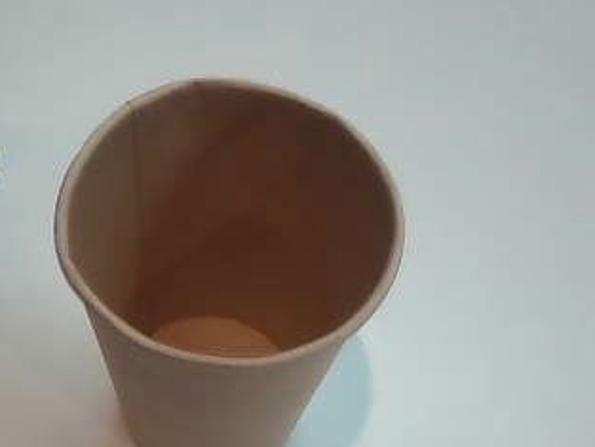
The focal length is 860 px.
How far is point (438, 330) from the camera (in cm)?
28.4
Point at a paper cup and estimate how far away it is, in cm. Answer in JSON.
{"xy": [229, 223], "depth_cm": 24.0}
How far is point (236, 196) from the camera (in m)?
0.23
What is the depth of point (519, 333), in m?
0.28
